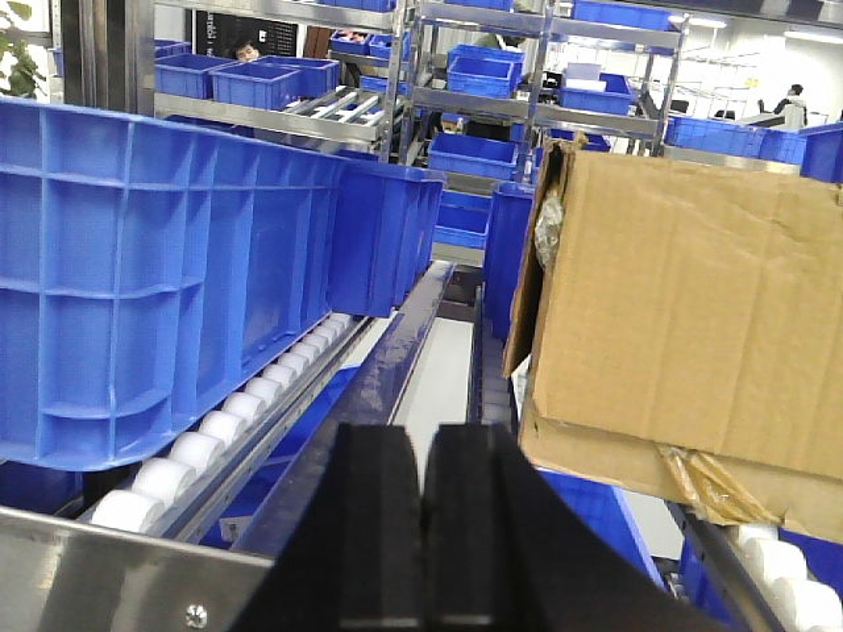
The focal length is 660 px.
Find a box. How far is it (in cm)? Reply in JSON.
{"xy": [685, 341], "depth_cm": 36.6}
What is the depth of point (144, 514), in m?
0.300
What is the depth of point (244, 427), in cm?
41.9
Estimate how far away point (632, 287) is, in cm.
36.8
